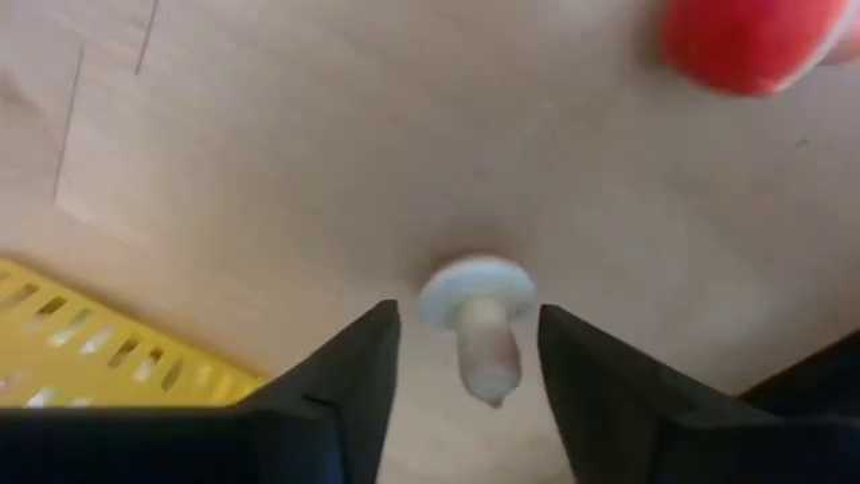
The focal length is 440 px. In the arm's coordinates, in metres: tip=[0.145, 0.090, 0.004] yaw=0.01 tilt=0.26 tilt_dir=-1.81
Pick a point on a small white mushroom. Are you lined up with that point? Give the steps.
Small white mushroom: at (479, 319)
Spot straight below the gripper: (475, 319)
Error right in the picture ≈ 0.001 m
Error up in the picture ≈ 0.005 m
Picture right, in the arm's axes = (cos(yaw), sin(yaw)) = (cos(0.01), sin(0.01)) = (1.000, 0.010)
Picture up, in the arm's axes = (-sin(yaw), cos(yaw)) = (-0.010, 1.000)
Move = error right * picture right + error up * picture up = 0.001 * (1.000, 0.010) + 0.005 * (-0.010, 1.000) = (0.001, 0.005) m
Target = tip + move = (0.145, 0.090) + (0.001, 0.005) = (0.146, 0.095) m
Distance to move = sqrt(0.001^2 + 0.005^2) = 0.005 m
Lined up (within 0.02 m)? 0.005 < 0.02, so yes
